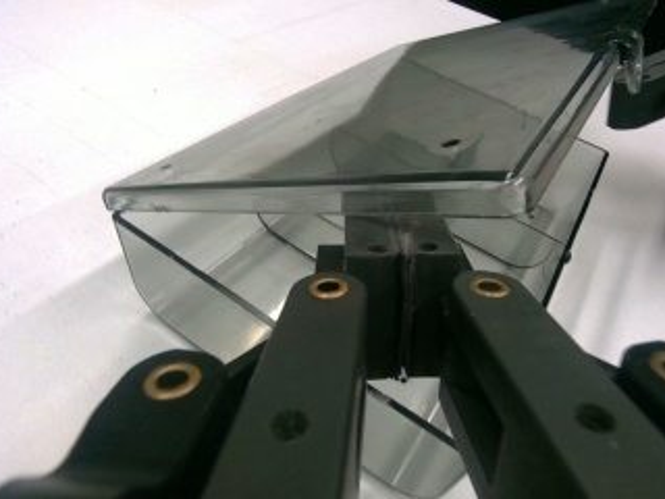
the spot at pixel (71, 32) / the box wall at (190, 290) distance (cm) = 27.3
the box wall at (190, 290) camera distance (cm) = 13.4
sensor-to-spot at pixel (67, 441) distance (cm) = 13.5
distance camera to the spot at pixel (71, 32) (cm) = 31.2
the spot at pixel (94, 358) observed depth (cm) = 15.3
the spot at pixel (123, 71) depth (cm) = 28.6
